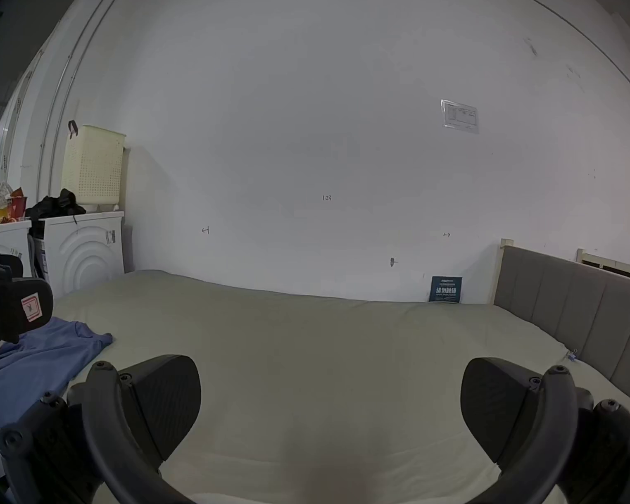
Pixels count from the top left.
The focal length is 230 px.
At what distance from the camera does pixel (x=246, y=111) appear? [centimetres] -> 105.4 cm from the camera.
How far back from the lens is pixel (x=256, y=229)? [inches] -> Roughly 45.0 in.
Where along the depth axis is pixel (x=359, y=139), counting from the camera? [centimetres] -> I'd say 101.8 cm.
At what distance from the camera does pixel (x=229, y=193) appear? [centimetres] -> Depth: 113.3 cm.
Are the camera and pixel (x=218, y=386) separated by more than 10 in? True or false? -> True.
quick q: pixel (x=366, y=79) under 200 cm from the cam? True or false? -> True.
